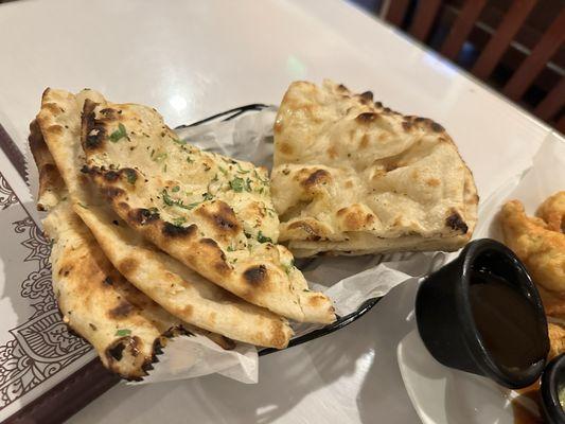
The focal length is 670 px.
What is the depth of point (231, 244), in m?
0.32
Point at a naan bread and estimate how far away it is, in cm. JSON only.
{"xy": [144, 254], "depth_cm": 29.3}
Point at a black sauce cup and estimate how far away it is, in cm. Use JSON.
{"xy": [460, 321], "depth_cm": 31.7}
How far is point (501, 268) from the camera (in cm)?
34.9
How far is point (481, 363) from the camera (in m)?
0.31
